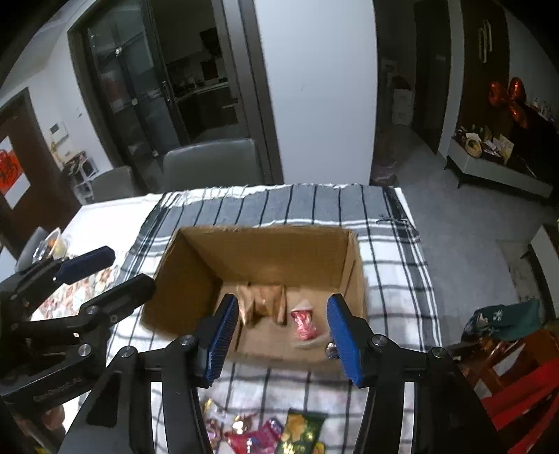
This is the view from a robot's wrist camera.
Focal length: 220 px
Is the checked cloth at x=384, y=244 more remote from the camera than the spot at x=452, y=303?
Nope

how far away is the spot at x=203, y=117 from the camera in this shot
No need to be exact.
289 cm

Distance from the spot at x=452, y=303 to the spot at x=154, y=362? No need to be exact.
142 cm

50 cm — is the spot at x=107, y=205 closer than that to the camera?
Nope

